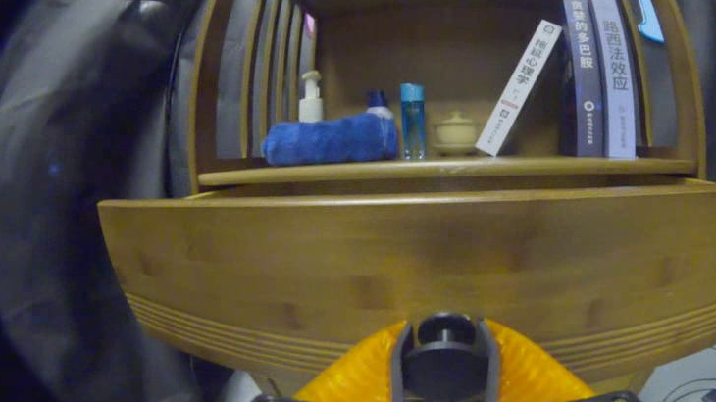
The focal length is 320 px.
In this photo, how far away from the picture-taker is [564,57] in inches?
13.94

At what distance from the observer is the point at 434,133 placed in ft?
1.901

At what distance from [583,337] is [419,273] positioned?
0.346 feet

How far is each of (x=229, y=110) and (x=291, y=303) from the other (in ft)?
2.206

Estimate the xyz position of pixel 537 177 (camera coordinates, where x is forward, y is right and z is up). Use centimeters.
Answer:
(25.3, 15.7, 2.4)

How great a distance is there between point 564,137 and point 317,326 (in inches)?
18.55

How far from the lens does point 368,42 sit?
591mm

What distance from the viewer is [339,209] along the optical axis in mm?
155

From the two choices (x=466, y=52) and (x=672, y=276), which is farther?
(x=466, y=52)

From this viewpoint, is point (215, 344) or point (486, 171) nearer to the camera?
point (215, 344)

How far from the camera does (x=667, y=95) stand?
1.502ft

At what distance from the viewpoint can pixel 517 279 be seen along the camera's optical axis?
0.459 ft

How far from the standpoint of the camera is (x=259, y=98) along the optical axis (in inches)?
18.02

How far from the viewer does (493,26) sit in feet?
1.704

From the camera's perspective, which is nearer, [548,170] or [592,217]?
[592,217]

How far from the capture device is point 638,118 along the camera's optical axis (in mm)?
283

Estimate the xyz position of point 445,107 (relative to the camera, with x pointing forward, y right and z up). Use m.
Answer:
(0.573, 0.160, 0.207)

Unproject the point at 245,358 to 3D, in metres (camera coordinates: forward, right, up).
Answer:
(0.187, -0.086, -0.119)

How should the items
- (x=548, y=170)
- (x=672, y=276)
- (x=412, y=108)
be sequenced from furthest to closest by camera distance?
(x=412, y=108)
(x=548, y=170)
(x=672, y=276)

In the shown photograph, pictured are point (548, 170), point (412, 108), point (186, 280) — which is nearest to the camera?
point (186, 280)

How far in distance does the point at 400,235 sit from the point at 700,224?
171 millimetres

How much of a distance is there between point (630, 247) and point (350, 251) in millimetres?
146

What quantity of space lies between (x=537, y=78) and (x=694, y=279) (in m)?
0.368
